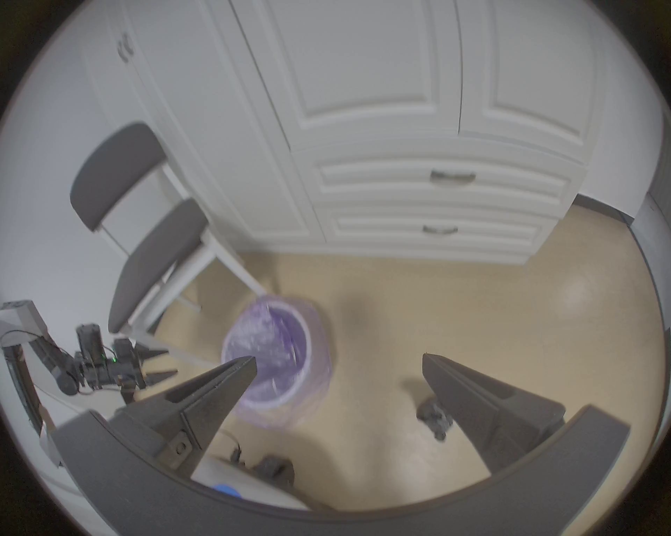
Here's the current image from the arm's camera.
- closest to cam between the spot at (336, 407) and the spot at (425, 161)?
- The spot at (425, 161).
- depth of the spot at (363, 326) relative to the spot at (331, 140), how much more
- Approximately 19.8 cm.
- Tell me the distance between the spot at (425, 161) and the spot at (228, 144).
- Approximately 53.2 cm.
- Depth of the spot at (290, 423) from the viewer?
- Approximately 43.1 cm.
